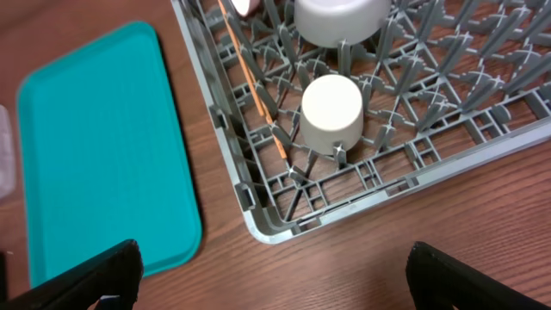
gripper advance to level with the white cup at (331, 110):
184 mm
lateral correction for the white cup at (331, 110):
right: 54 mm
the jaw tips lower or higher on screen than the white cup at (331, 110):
lower
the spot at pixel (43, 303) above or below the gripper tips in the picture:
below
